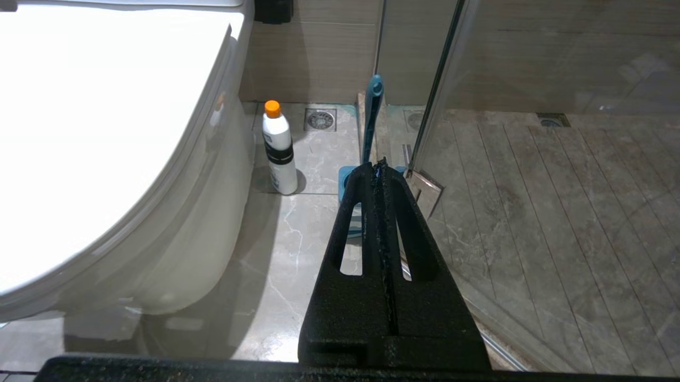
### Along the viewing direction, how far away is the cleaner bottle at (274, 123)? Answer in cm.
Close to 72.3 cm.

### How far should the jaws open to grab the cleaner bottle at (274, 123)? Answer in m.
Somewhere near 0.060 m.

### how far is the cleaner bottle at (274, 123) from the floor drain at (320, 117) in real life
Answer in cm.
Looks like 37.2 cm.

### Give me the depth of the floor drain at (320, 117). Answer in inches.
Close to 42.4 in.

